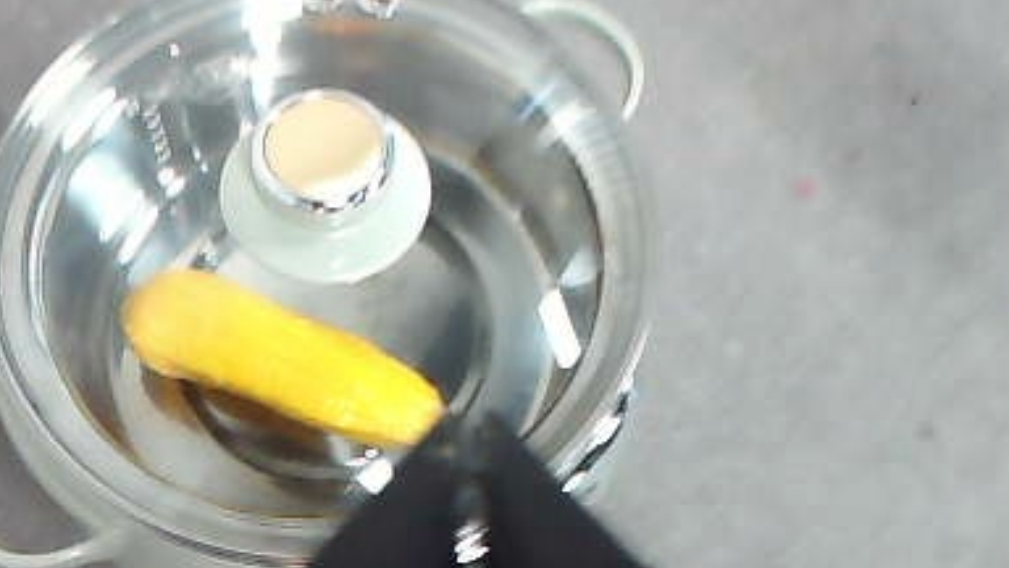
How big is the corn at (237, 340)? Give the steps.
Actual span ~ 13.0 cm
Opposite edges: (125, 302), (440, 411)
Span in pixels = sqrt((440 - 125)**2 + (411 - 302)**2) = 333 px
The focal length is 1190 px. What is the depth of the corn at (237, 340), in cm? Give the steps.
Distance from the camera = focal length * actual span / span in pixels = 1190 * 13.0 / 333 = 46.5 cm
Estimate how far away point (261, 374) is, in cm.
46.0
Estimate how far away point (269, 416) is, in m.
0.485
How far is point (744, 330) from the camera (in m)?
0.574
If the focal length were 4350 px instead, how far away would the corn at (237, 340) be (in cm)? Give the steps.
Distance from the camera = focal length * actual span / span in pixels = 4350 * 13.0 / 333 = 169.8 cm
